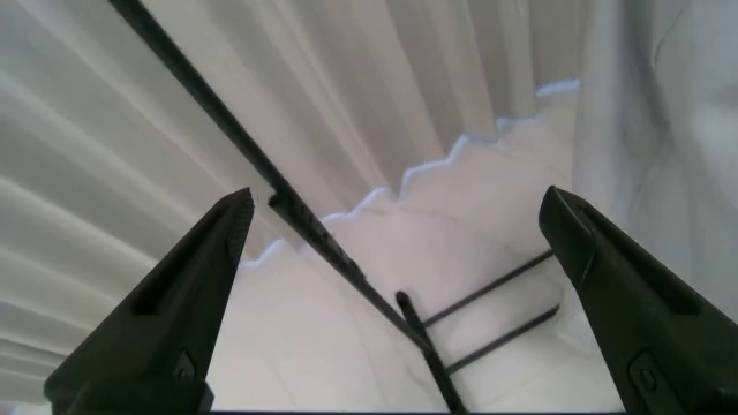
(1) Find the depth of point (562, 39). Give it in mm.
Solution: 1220mm.
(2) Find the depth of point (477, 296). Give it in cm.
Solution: 105.8cm.
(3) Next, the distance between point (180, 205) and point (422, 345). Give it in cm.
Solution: 79.7cm.
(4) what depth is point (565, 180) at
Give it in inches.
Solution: 45.5in.
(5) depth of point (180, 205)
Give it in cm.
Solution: 110.7cm.
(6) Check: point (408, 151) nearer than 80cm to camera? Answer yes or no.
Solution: No.
